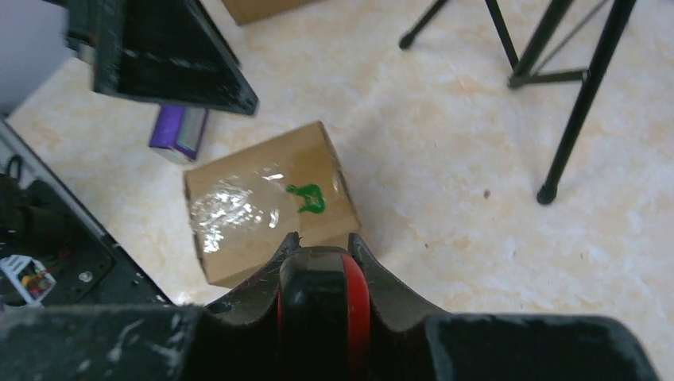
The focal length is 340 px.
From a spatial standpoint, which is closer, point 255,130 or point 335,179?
point 335,179

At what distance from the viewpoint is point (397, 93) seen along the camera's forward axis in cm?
46.6

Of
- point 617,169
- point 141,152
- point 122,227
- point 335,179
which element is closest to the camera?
point 335,179

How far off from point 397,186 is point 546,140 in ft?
0.621

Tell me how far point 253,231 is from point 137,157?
13.83 inches

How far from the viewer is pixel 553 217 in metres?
0.390

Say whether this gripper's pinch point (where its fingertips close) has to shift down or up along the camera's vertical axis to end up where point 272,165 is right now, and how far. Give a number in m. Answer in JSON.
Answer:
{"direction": "up", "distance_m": 0.041}

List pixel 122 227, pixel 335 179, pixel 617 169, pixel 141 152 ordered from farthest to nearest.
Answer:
pixel 141 152, pixel 122 227, pixel 617 169, pixel 335 179

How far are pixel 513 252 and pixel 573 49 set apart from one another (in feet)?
0.942

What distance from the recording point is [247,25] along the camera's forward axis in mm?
541

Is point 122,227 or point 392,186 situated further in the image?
point 122,227

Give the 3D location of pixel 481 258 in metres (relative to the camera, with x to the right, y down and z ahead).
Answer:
(0.163, 0.074, 0.388)

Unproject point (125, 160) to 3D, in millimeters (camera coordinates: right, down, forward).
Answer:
(-310, -47, 500)

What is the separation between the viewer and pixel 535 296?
369 millimetres

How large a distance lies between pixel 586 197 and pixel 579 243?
0.182ft

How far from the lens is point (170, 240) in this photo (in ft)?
1.483

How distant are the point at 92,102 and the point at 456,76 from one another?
1.826 feet

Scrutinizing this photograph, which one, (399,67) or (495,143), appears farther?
(399,67)

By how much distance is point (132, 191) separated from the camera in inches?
18.99

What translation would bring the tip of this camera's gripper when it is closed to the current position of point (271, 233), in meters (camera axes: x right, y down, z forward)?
(-0.043, 0.009, 0.096)

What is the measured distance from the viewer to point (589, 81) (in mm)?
282

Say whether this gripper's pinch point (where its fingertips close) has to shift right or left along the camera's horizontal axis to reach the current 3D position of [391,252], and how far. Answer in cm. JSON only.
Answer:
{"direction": "right", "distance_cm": 6.8}

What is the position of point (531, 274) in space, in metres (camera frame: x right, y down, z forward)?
(0.214, 0.090, 0.376)

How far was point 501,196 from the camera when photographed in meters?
0.405

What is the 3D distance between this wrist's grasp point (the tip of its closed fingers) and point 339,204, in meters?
0.095

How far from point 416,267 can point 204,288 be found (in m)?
0.260

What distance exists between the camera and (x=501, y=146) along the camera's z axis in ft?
1.389
